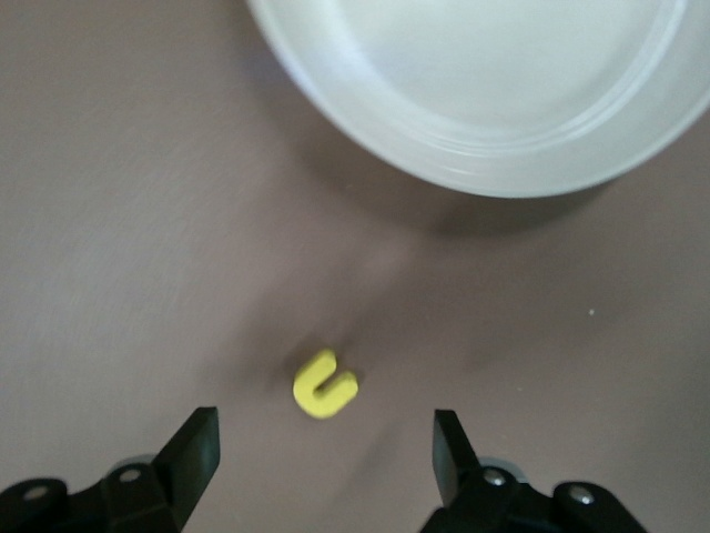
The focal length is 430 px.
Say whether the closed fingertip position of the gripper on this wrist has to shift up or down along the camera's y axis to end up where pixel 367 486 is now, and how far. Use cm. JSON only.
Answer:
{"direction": "down", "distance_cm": 4.3}

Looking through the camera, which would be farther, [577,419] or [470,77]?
[577,419]

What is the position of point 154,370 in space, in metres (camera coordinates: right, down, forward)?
(-0.086, 0.043, 0.181)

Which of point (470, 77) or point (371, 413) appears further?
point (371, 413)

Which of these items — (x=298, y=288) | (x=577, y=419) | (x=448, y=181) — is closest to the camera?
(x=448, y=181)

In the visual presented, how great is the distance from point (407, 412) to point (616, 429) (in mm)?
107

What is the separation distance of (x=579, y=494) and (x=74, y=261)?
0.617 feet

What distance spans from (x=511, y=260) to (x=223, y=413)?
14.4 centimetres

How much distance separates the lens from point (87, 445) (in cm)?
18.3

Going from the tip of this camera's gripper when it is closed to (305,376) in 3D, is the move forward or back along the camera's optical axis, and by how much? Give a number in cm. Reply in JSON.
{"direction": "forward", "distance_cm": 1.9}

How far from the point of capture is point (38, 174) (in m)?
0.164

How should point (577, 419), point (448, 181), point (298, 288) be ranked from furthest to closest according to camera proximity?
point (577, 419), point (298, 288), point (448, 181)

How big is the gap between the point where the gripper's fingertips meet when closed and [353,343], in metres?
0.038

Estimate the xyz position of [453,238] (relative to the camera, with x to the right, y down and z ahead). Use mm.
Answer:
(41, -13, 185)

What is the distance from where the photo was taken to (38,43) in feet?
0.516

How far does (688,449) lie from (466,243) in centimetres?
16.1

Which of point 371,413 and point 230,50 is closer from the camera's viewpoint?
point 230,50

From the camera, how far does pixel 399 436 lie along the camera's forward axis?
0.650ft

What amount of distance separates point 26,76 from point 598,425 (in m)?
0.288

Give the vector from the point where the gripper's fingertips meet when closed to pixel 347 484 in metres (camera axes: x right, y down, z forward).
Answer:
(0.006, 0.041, 0.035)

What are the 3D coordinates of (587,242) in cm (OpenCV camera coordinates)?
(10.4, -1.2, 19.3)

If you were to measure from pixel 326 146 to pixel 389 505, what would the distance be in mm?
168

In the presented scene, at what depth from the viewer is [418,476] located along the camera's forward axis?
0.203 meters

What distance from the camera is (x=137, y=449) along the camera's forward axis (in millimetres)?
185

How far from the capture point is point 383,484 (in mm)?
201

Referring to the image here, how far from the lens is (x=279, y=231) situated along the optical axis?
177 millimetres

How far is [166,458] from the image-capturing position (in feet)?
0.389
